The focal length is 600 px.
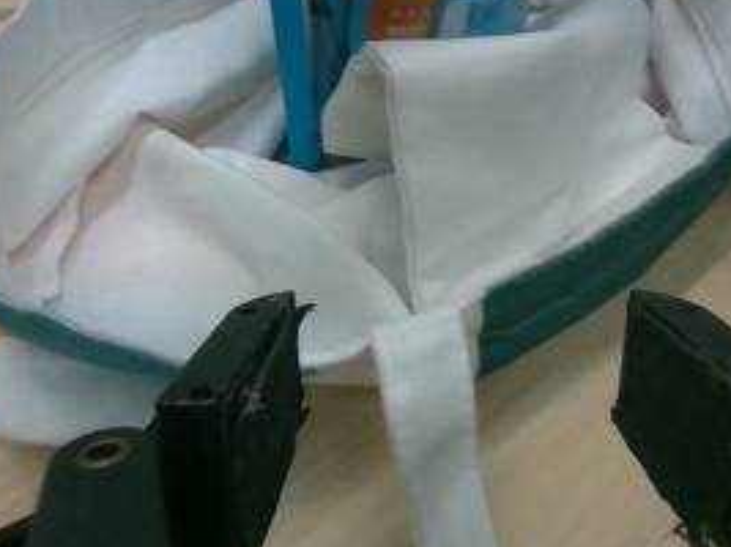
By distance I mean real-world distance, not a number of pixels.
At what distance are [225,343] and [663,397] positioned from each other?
0.062 m

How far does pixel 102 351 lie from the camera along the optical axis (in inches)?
6.57

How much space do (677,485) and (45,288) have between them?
0.201 metres

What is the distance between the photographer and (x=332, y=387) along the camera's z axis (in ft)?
0.644

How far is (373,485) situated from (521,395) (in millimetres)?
58

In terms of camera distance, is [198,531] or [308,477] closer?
[198,531]

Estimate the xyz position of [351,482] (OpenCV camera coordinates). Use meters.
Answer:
(-0.004, 0.062, 0.176)

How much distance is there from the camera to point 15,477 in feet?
0.577

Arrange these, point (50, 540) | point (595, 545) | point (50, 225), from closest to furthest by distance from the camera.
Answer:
point (50, 540), point (595, 545), point (50, 225)

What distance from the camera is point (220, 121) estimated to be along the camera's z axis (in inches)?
10.42

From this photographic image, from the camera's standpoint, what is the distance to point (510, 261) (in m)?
0.224

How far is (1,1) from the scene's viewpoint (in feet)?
1.125

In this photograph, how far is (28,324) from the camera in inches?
6.53

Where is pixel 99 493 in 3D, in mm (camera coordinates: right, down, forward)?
(-27, 22, 61)

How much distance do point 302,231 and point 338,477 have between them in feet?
0.262

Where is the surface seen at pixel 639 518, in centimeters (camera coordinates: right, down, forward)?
(8.2, 7.4, 16.9)

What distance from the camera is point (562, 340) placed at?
0.210 metres

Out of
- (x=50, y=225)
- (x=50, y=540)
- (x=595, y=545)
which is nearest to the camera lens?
(x=50, y=540)

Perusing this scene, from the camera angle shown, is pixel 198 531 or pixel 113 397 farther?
pixel 113 397

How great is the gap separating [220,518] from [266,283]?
0.137m

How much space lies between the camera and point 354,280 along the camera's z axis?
0.632 ft

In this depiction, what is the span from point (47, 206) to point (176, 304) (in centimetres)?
6.8

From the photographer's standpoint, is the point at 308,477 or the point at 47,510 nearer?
the point at 47,510
